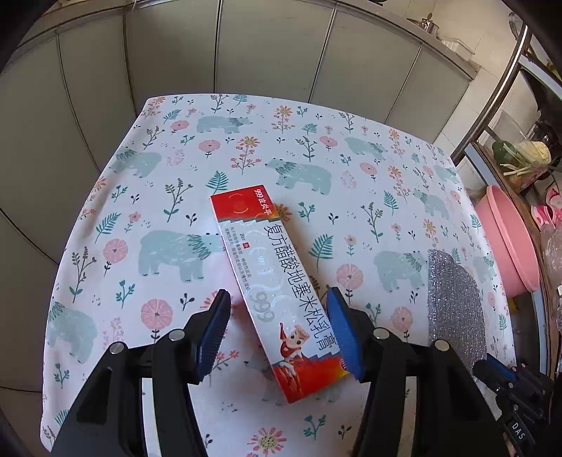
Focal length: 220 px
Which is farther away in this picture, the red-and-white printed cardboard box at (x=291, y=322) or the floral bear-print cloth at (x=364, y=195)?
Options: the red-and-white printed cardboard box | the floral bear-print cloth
the floral bear-print cloth
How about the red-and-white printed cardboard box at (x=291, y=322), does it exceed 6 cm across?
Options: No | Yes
No
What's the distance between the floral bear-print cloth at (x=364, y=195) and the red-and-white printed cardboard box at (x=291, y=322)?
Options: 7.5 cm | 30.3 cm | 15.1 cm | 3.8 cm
15.1 cm
